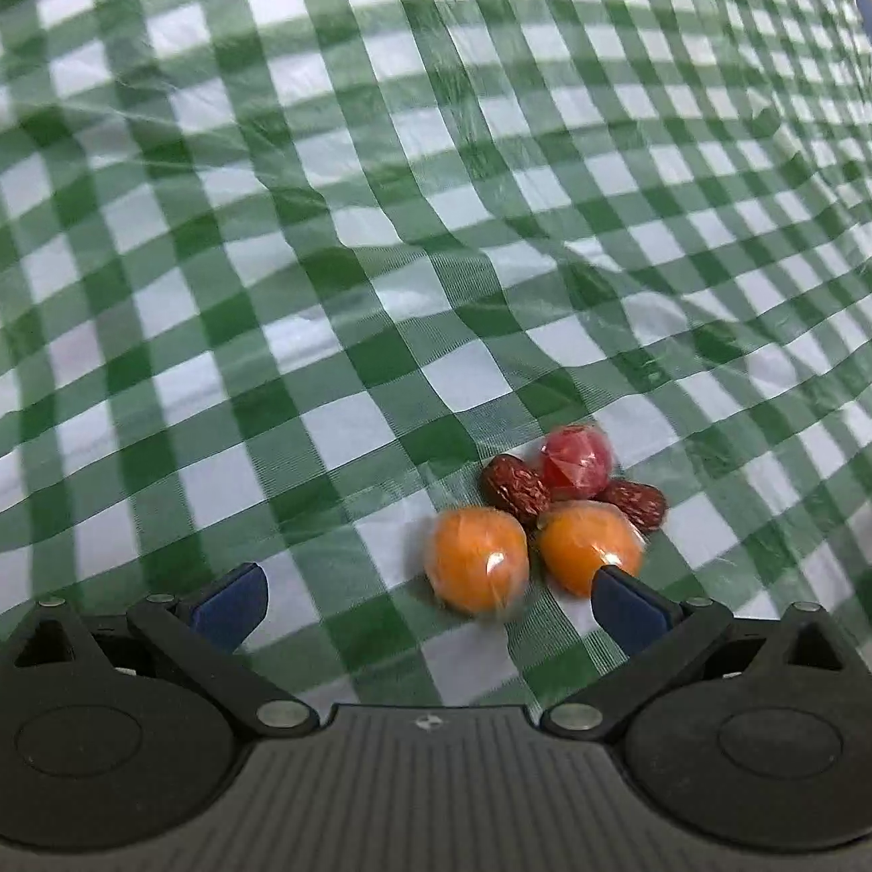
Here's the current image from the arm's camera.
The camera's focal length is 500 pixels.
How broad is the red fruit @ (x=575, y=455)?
Something like 1.2in.
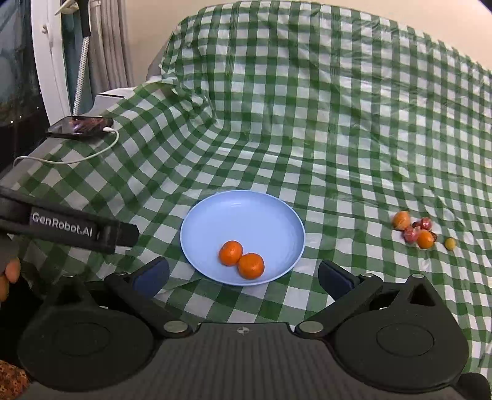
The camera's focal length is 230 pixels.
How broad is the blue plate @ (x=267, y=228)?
Something like 7.8in.
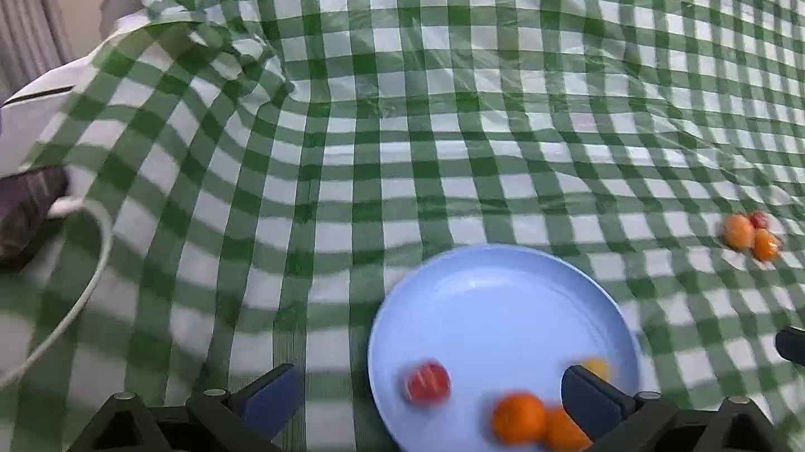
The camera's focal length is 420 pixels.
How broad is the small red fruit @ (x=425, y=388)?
Something like 1.2in.
